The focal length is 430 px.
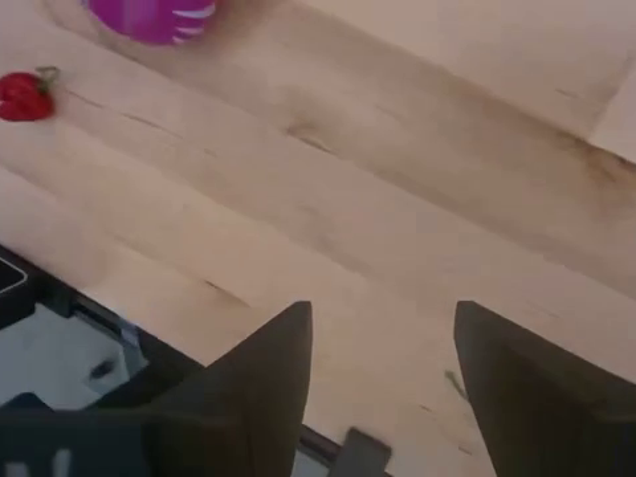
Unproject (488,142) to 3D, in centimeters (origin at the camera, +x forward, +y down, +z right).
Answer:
(16.1, -3.7, 6.6)

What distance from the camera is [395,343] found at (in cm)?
20.7

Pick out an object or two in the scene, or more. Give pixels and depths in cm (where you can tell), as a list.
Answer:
- black frame rail (171, 361): 26.9 cm
- striped fruit (155, 16)

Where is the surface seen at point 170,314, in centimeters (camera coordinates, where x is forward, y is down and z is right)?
(25.8, 4.5, -8.6)

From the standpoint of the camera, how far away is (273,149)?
0.197 metres

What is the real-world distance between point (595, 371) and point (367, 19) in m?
0.146

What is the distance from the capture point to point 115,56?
0.213 metres

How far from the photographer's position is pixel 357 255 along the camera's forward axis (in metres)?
0.199

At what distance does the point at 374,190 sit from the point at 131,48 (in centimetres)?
13.3

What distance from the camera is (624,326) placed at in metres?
0.164

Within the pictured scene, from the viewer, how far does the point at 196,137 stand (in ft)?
0.691

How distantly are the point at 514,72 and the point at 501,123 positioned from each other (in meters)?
0.018

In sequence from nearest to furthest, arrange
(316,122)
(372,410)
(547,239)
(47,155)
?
(547,239) → (316,122) → (372,410) → (47,155)

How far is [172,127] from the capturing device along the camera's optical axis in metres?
0.214

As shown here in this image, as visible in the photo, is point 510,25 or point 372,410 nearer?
point 510,25

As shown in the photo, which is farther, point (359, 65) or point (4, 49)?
point (4, 49)

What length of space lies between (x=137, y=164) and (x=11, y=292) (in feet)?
0.372

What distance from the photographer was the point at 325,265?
207 millimetres
